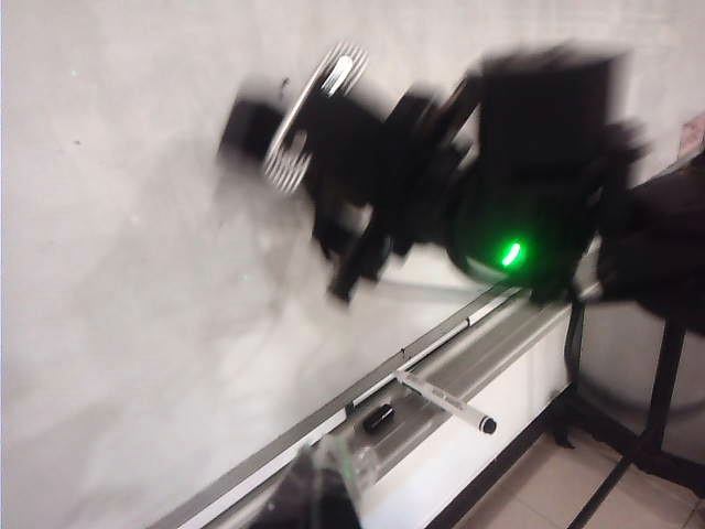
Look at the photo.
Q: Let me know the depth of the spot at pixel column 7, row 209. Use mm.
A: 256 millimeters
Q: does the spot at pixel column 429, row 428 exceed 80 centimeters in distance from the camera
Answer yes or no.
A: No
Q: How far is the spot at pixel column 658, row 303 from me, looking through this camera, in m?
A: 0.220 meters
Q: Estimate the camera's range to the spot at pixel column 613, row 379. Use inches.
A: 60.9 inches
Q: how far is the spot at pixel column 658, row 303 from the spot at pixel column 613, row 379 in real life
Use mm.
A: 1510 millimeters
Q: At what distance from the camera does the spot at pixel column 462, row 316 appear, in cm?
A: 59.9 centimeters
